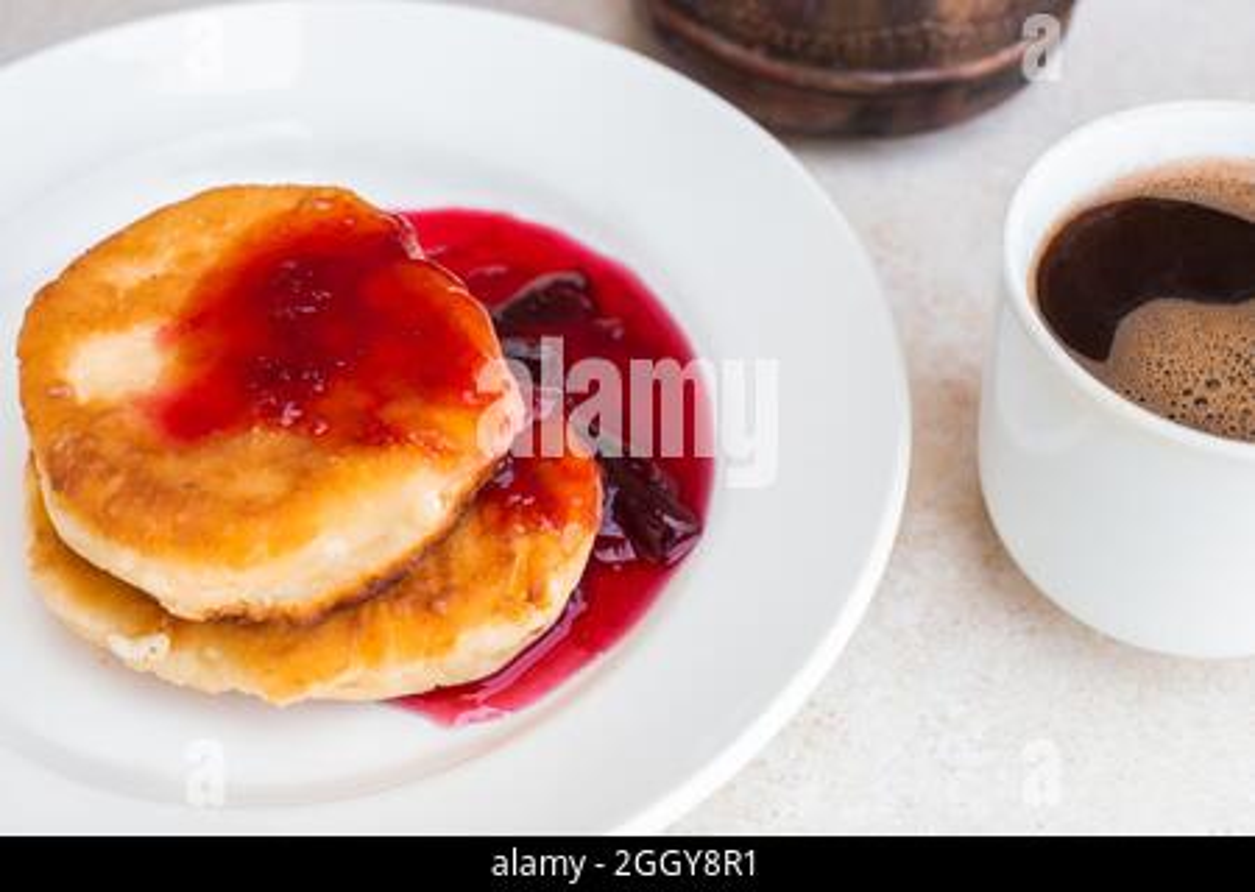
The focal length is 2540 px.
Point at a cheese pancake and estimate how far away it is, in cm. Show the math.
Pixel: (380, 631)
Endpoints: (68, 625), (581, 570)
Span in the image = sqrt((581 - 68)**2 + (625 - 570)**2) = 516 px
Real span ~ 7.8 cm
Depth = focal length * real span / span in the image = 2540 * 7.8 / 516 = 38.4 cm
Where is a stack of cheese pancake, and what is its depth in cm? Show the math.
Pixel: (288, 455)
Endpoints: (32, 305), (556, 617)
Span in the image = sqrt((556 - 32)**2 + (617 - 305)**2) = 610 px
Real span ~ 9.2 cm
Depth = focal length * real span / span in the image = 2540 * 9.2 / 610 = 38.3 cm
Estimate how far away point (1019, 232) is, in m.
0.395
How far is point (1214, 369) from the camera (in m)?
0.384
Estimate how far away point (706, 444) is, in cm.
42.1
